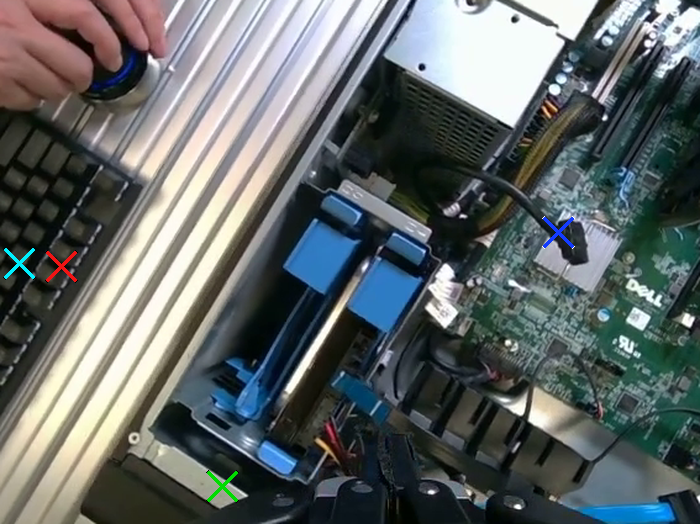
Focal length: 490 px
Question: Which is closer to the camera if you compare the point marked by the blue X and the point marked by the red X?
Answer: the point marked by the blue X

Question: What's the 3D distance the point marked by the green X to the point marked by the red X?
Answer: 24.0 centimeters

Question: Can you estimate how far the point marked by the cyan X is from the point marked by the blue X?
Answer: 36.0 centimeters

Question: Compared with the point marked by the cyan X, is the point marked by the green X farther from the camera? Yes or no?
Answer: no

